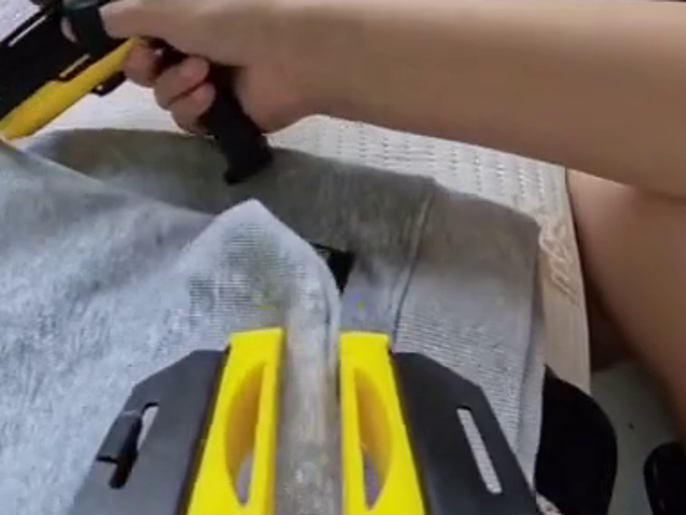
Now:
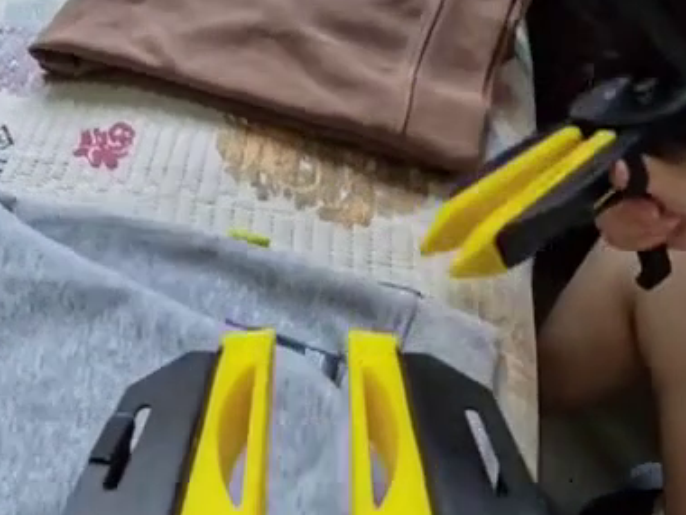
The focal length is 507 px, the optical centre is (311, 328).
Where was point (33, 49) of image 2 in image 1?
out of view
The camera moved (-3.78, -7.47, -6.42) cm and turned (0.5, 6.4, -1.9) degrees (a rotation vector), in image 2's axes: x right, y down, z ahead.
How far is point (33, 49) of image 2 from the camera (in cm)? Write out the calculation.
Same point in image 1: out of view, so can't triangulate
Depth by eye ≈ 50.5 cm
